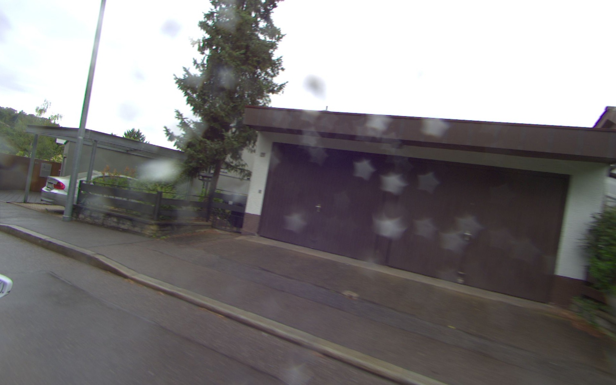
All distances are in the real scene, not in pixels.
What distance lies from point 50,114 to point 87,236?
195ft

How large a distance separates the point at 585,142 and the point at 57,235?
9622 mm

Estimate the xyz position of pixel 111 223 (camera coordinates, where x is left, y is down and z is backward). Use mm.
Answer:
(4705, 522, -7541)

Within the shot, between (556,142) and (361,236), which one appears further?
(361,236)

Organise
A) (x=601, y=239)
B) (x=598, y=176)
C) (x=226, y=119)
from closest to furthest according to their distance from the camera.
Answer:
(x=601, y=239), (x=598, y=176), (x=226, y=119)

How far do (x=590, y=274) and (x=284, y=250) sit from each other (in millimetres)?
5464

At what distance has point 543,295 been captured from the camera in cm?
568

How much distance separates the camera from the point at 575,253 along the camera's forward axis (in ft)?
18.2

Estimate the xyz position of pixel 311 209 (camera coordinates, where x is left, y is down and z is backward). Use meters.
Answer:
(-0.05, 0.18, -7.38)

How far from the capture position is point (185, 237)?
7.13m

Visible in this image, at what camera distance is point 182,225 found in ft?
24.7

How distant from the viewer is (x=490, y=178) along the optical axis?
6103 mm

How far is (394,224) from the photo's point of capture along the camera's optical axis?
670 centimetres

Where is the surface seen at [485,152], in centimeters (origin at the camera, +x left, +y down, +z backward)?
(-341, -90, -612)

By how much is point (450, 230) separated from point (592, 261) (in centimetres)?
218

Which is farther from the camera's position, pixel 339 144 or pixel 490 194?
pixel 339 144

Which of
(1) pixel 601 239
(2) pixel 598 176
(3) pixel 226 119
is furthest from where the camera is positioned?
(3) pixel 226 119

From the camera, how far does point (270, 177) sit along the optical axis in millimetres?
7819

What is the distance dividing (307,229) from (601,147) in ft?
17.8

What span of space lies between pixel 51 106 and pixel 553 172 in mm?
66574

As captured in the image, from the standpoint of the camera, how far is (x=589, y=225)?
551 cm

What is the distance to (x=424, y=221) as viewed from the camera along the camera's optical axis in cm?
643

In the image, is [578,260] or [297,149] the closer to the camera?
[578,260]
